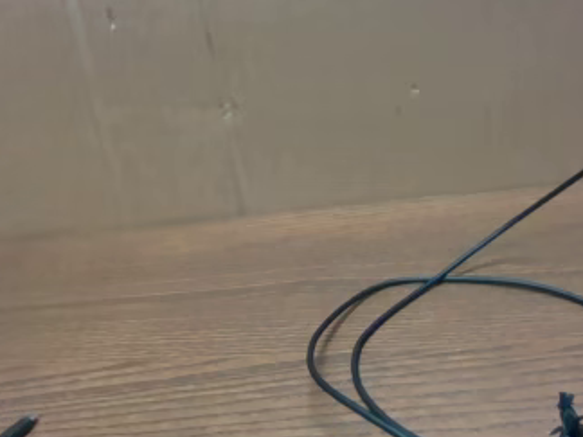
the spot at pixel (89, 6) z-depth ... 59 centimeters
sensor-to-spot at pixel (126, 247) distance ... 63 centimeters
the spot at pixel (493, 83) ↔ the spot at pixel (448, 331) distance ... 28 centimeters
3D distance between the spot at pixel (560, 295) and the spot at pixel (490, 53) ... 25 centimeters
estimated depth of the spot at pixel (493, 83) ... 57 centimeters
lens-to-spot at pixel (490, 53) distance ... 56 centimeters
